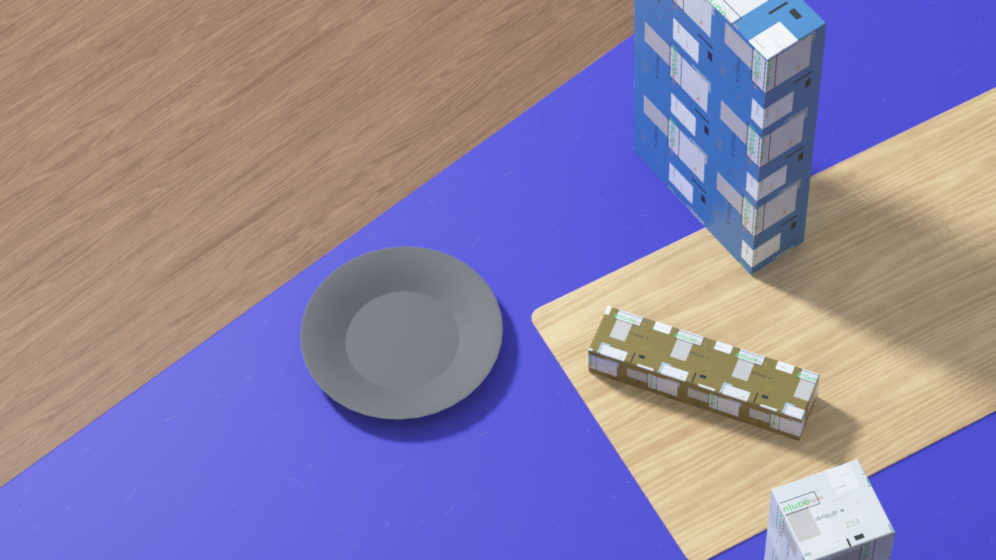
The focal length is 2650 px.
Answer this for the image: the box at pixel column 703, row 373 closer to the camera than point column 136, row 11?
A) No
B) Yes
B
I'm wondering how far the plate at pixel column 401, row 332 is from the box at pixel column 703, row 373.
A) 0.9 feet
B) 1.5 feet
A
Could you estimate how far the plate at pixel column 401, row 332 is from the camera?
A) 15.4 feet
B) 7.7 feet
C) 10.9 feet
B
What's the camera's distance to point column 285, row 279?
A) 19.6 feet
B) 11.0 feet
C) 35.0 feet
B
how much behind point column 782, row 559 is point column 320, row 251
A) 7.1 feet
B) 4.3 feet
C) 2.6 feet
B
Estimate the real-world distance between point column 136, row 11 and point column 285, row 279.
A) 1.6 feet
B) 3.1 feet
A
